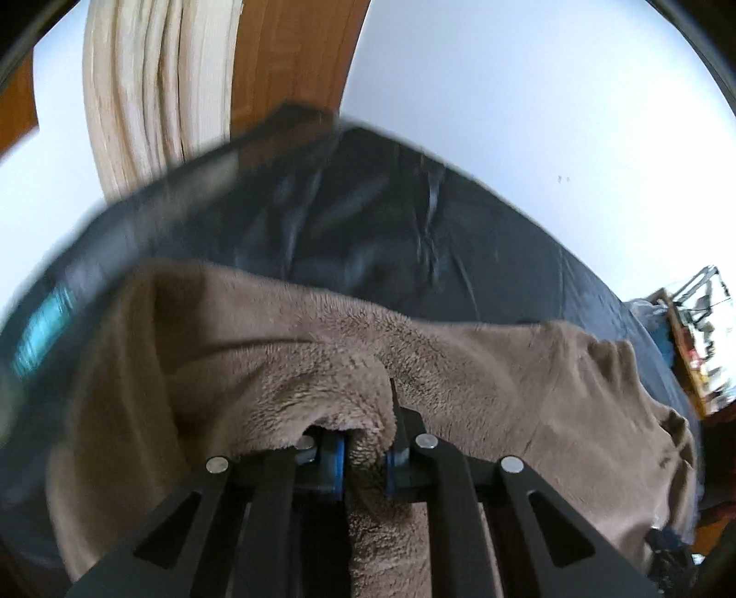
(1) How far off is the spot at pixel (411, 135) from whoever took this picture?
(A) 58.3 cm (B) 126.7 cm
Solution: B
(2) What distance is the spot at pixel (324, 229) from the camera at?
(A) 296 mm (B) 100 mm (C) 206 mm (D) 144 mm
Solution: C
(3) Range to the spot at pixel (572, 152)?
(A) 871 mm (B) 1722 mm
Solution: A
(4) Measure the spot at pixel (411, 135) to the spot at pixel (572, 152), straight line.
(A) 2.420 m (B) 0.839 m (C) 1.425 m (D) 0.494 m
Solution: B
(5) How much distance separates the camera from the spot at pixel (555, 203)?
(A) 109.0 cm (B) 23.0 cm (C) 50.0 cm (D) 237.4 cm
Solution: A
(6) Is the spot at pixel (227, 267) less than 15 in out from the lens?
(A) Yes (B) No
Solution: A
